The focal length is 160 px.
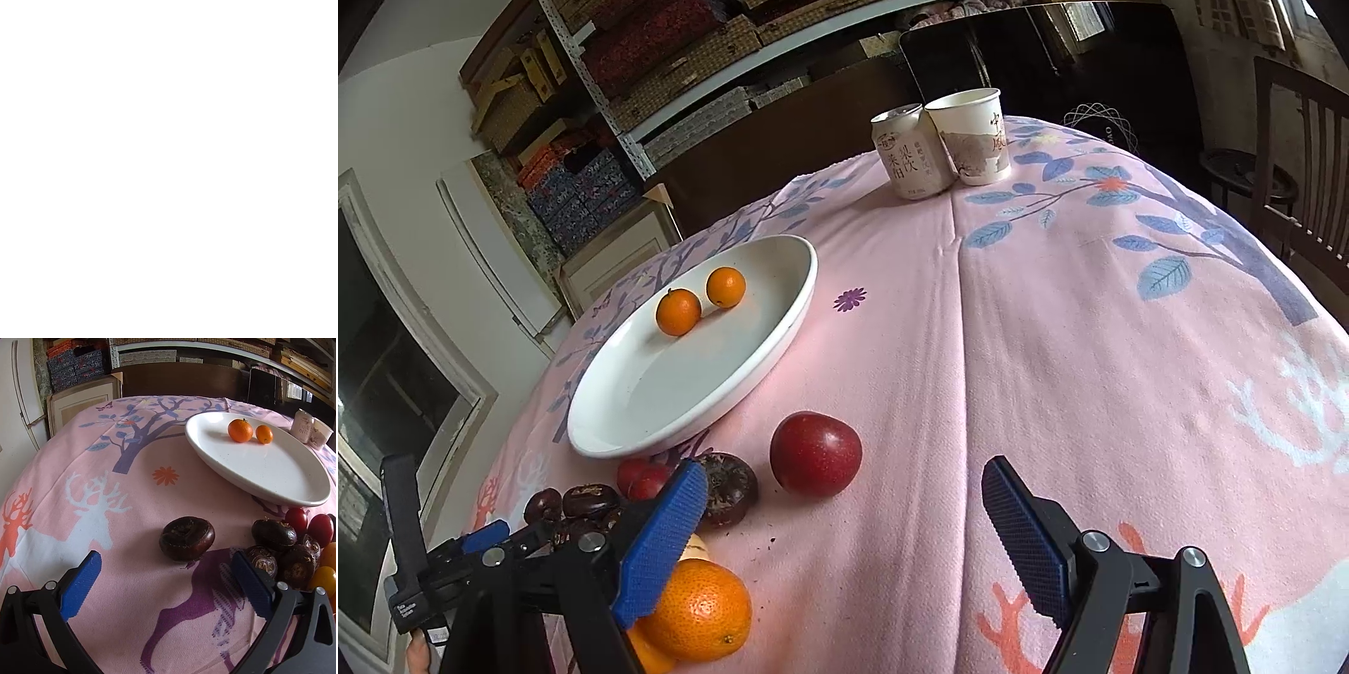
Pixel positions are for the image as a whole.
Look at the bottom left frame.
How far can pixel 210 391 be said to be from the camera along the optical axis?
861 millimetres

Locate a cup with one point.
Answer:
(322,434)

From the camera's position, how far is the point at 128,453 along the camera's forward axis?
0.229m

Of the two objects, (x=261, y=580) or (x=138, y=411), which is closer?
(x=261, y=580)

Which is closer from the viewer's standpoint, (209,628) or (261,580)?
(261,580)

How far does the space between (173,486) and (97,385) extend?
1118 millimetres

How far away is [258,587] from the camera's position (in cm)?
7.0

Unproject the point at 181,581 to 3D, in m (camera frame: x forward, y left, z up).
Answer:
(0.119, -0.011, -0.062)

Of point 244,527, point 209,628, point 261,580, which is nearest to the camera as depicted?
point 261,580

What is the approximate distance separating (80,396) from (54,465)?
1.041 meters

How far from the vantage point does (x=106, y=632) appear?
0.290 ft

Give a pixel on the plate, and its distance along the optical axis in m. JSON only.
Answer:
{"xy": [271, 475], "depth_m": 0.191}

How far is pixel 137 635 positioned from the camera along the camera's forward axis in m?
0.090

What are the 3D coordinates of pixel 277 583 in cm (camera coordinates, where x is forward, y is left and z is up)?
(6.5, -6.1, -4.3)

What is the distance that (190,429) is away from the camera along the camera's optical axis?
20.7 centimetres

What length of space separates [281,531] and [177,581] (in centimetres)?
9.7

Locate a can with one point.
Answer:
(302,426)

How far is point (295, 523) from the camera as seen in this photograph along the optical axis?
129 millimetres

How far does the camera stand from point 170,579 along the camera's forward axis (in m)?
0.120

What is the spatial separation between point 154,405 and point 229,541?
403 millimetres
